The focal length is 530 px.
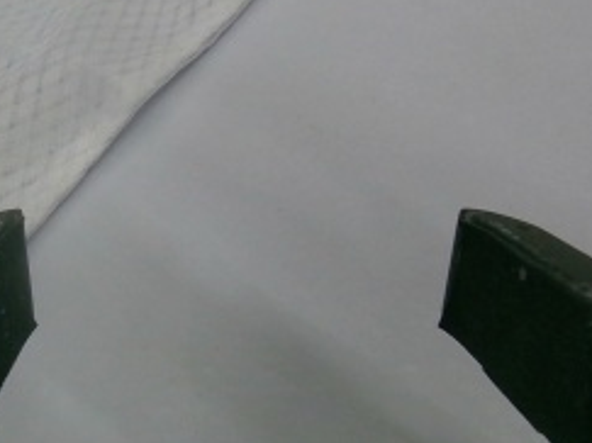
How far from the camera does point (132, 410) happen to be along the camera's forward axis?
4.72 inches

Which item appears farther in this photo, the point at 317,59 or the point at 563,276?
the point at 317,59

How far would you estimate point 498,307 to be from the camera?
0.294ft

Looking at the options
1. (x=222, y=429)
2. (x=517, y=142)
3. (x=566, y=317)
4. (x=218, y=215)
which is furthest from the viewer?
(x=517, y=142)

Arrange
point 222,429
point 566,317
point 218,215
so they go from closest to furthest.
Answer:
point 566,317
point 222,429
point 218,215

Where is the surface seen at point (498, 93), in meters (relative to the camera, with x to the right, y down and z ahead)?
(0.065, -0.042, 0.185)

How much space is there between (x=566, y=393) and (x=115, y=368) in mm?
93

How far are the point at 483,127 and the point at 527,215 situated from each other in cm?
3.2

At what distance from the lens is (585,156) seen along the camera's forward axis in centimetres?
17.5

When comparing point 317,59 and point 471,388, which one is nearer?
point 471,388

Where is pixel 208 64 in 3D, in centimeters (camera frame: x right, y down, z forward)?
(-3.0, -5.4, 17.8)

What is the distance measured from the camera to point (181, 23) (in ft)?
0.60

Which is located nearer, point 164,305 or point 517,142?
point 164,305

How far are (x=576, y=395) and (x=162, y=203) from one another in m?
0.11

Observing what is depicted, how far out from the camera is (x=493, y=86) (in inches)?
7.36

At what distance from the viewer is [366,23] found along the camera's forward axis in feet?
0.65

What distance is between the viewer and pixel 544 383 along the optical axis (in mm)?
82

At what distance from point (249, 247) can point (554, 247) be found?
3.09 inches

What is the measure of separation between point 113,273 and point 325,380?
0.06 m

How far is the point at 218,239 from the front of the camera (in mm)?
145

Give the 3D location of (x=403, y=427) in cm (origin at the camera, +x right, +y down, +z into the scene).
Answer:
(2.4, 4.7, 12.7)

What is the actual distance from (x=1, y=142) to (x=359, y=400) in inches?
4.92

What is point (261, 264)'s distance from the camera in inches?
5.64
